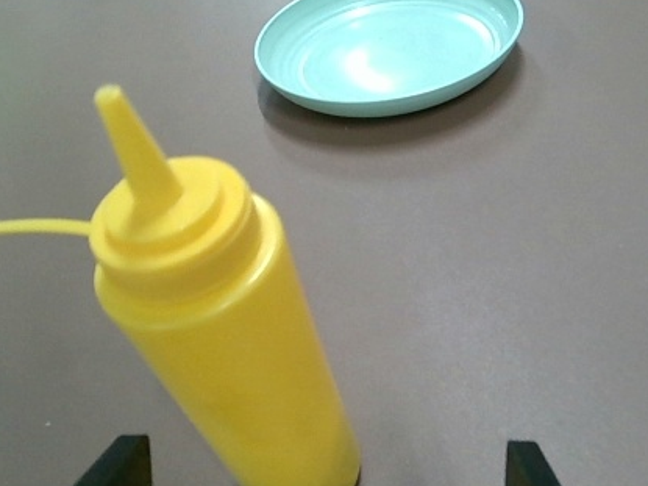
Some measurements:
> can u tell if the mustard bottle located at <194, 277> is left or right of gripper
left
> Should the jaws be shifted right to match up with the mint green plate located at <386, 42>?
Yes
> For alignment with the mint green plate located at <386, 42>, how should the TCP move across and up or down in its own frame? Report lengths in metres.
0.024 to the right / 0.170 up
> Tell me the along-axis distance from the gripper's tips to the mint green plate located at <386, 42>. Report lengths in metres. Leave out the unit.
0.327
